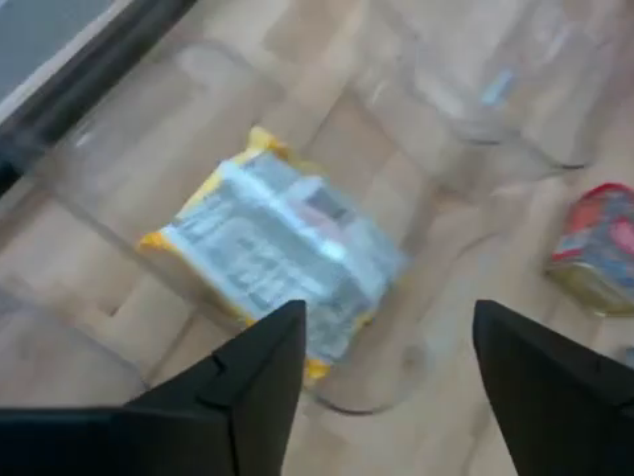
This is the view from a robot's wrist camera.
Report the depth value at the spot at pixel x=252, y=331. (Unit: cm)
8.6

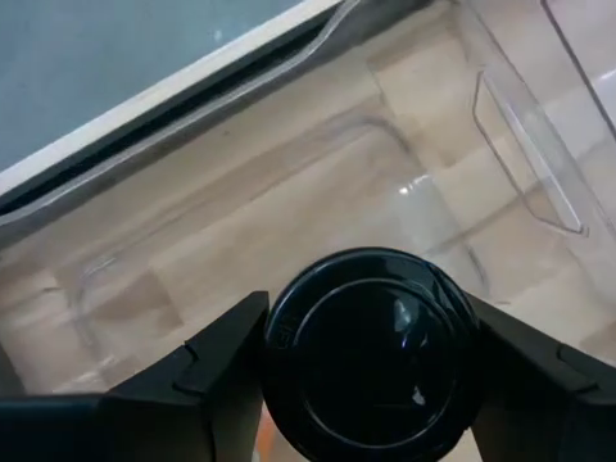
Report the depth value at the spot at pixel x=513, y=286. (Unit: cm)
24.4

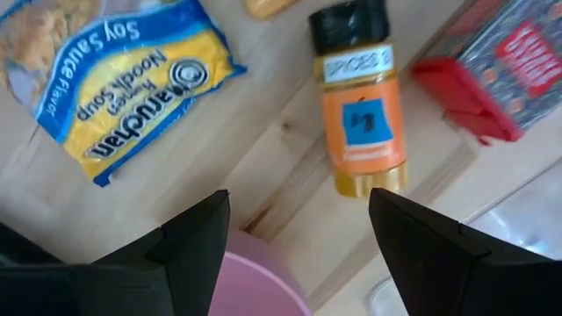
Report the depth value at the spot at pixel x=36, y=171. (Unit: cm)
21.4

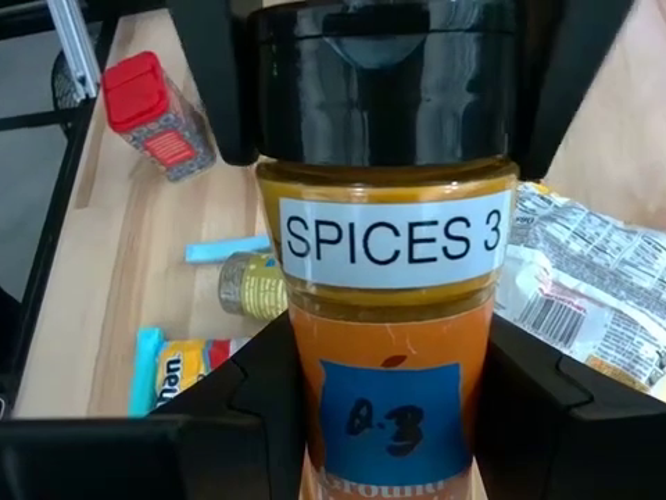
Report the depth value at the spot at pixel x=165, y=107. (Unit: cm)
32.8

